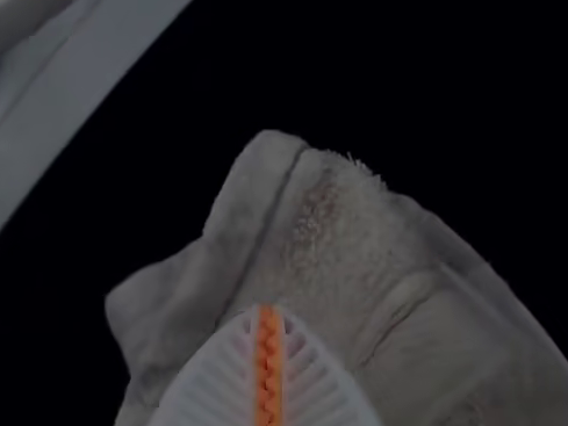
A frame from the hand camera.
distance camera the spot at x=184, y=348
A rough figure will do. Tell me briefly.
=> The camera is 0.16 meters from the spot at x=184, y=348.
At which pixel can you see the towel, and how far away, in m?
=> x=345, y=262, 0.15 meters
